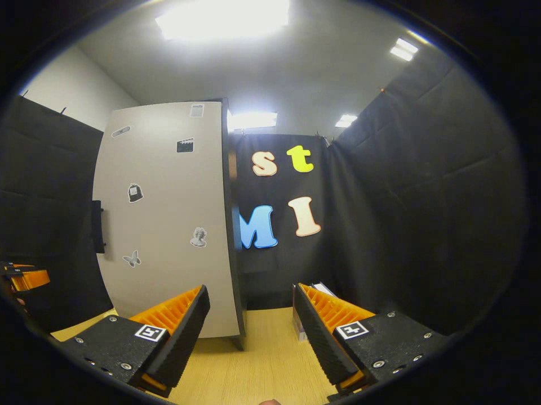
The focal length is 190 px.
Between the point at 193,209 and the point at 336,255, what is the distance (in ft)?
3.002

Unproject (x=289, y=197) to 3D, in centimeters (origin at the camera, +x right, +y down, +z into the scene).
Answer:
(12.2, -3.9, 115.6)

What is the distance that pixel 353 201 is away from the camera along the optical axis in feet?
3.390

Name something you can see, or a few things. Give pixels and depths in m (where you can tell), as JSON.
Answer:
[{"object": "cabinet", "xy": [164, 219], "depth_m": 0.372}, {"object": "handle", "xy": [97, 226]}]

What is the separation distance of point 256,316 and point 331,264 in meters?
0.583

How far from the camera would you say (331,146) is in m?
1.347

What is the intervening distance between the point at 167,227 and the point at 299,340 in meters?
0.562

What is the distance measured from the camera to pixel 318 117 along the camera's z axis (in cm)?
264.8

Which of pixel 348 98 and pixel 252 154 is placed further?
pixel 348 98

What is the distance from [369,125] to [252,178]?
2.760 feet

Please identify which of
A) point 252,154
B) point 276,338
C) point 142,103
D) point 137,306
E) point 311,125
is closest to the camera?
point 137,306

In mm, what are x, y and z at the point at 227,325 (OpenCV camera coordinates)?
(-99, 363, 356)

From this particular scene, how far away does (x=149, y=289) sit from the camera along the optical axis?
12.81 inches

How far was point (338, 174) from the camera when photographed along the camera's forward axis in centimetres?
120.3

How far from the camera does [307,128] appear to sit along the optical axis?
302.7 centimetres

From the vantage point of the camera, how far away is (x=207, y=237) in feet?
1.248

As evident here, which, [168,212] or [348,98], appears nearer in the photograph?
[168,212]

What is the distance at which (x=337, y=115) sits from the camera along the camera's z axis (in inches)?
100.33
